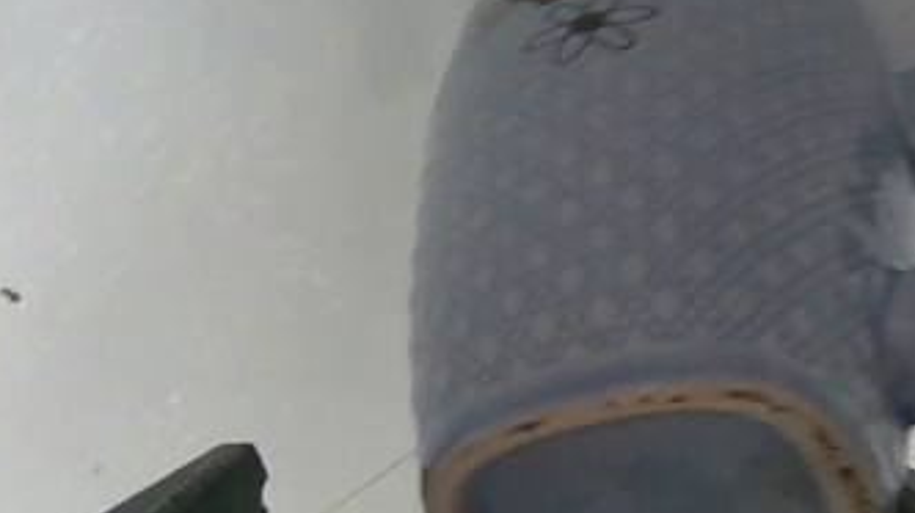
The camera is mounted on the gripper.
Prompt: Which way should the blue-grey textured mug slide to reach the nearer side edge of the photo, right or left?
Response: Right

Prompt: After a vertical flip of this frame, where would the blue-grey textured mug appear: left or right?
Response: Right

